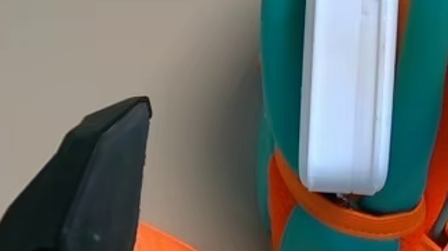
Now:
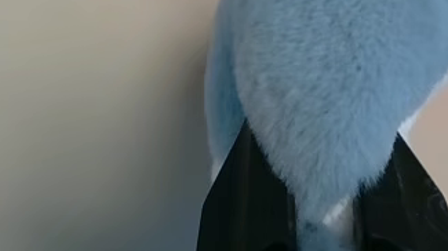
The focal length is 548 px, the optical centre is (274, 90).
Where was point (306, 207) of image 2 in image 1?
out of view
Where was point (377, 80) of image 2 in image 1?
out of view
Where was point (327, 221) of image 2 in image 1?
out of view
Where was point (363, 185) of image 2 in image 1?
out of view
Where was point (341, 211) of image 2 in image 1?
out of view
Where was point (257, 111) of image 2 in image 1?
out of view
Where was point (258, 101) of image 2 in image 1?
out of view
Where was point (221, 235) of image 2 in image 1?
on the gripper
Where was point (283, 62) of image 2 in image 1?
out of view
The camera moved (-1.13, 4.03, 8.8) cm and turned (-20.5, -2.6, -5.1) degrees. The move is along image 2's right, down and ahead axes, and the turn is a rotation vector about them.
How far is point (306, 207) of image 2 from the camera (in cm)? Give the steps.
Same point in image 1: out of view, so can't triangulate
Depth by eye: about 8.9 cm
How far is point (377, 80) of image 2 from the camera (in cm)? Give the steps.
Same point in image 1: out of view, so can't triangulate
Depth by eye: about 9.6 cm
